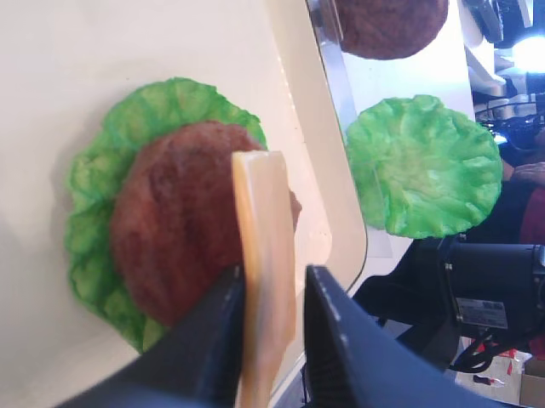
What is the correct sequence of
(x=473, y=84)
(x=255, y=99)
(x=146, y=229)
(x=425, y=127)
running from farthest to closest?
1. (x=473, y=84)
2. (x=425, y=127)
3. (x=255, y=99)
4. (x=146, y=229)

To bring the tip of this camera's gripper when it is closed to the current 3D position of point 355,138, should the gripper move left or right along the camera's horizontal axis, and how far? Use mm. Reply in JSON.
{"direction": "right", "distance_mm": 62}

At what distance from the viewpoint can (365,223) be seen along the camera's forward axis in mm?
302

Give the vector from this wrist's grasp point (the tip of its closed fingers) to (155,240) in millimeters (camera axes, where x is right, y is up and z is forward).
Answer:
(-40, 10, 18)

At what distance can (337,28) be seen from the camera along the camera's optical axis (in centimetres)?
28.9

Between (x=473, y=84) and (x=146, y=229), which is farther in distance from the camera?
(x=473, y=84)

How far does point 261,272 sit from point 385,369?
0.047 meters

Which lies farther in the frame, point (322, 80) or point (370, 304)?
point (370, 304)

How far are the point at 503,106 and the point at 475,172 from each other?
3.164ft

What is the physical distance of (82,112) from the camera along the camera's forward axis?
167 mm

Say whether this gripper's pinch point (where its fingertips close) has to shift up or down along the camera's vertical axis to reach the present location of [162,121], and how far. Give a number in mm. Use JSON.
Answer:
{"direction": "up", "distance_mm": 54}

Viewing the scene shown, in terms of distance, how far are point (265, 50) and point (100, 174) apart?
0.473ft

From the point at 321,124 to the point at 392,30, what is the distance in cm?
7.7

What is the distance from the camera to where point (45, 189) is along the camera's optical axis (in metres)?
0.155

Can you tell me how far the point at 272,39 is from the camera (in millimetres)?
261

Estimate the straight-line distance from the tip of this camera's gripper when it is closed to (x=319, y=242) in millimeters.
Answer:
179

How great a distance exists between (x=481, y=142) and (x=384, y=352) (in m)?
0.251

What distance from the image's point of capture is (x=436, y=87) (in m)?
0.509

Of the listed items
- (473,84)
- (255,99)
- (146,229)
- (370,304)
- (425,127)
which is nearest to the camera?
(146,229)

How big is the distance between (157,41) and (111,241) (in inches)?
4.08

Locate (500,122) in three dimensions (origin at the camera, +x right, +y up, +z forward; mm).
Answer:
(617, 170, 1145)

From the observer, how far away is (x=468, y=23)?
0.811m

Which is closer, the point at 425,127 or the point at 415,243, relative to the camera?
the point at 425,127

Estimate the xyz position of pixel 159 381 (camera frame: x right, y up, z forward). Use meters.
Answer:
(-0.017, -0.030, 0.064)

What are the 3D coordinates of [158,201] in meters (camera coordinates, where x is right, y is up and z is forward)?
(-0.039, -0.005, 0.141)

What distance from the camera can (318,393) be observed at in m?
0.103

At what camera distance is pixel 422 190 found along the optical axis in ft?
1.049
